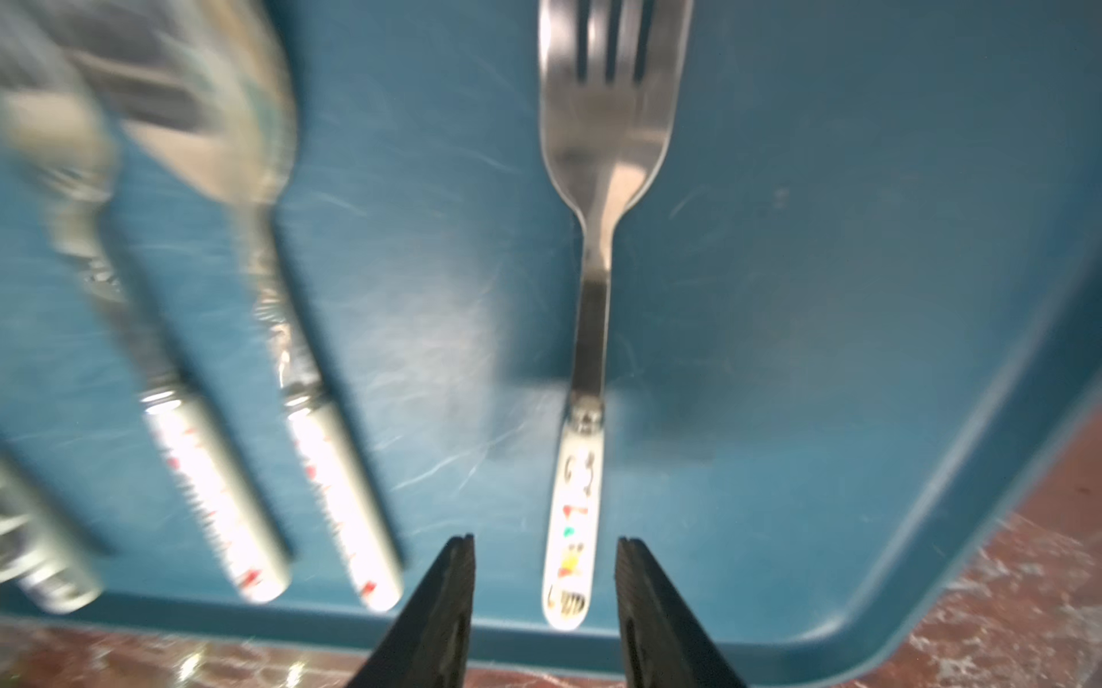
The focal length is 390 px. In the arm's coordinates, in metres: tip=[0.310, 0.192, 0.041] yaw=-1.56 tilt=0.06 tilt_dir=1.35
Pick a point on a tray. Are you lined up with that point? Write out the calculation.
Tray: pixel (855, 352)
Going straight down, the gripper lands at: (548, 512)
Error right in the image ≈ 0.071 m
Error up in the image ≈ 0.045 m
Image right, in the arm's axes = (cos(yaw), sin(yaw)) = (cos(-1.56), sin(-1.56)) = (0.011, -1.000)
Image up, in the arm's axes = (-sin(yaw), cos(yaw)) = (1.000, 0.011)
Move = error right × image right + error up × image up = 0.071 × (0.011, -1.000) + 0.045 × (1.000, 0.011) = (0.046, -0.071) m
Target = tip + move = (0.310, 0.192) + (0.046, -0.071) = (0.356, 0.121) m
Length of the move = √(0.046² + (-0.071)²) = 0.085 m
Lined up (within 0.02 m)? 0.085 ≥ 0.02, so no
